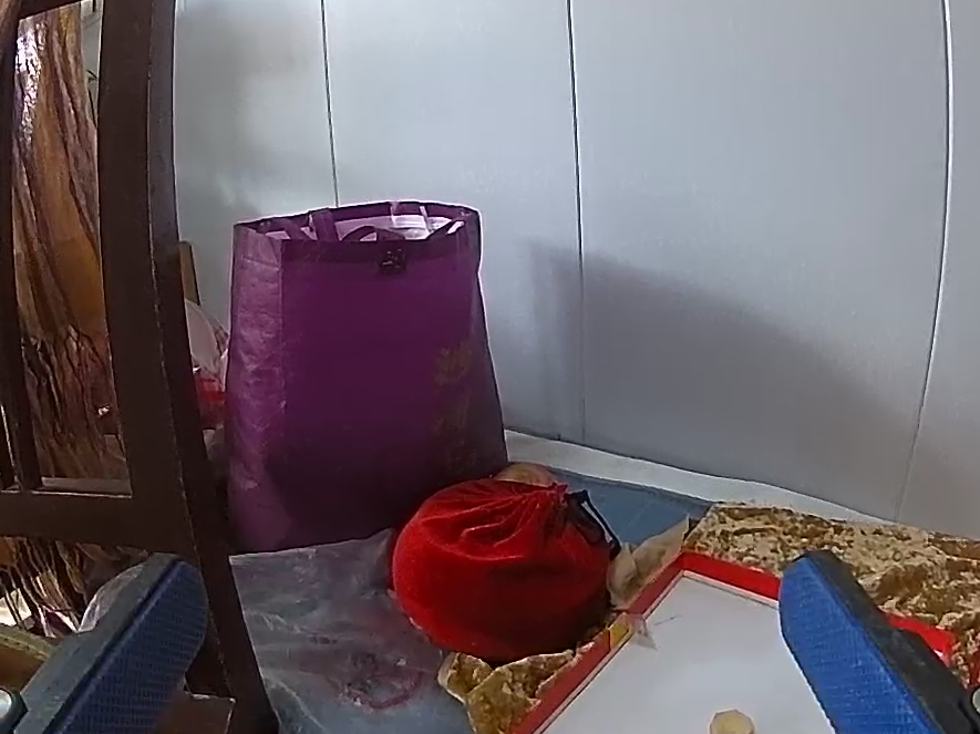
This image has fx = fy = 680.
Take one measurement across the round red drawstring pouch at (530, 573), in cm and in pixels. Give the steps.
Actual size ~ 16.9 cm
Opposite edges: (392, 562), (605, 579)
Size in pixels = sqrt((605 - 392)**2 + (579 - 562)**2) = 214 px
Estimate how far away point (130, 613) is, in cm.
8.5
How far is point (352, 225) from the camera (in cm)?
78.0
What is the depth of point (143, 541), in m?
0.352
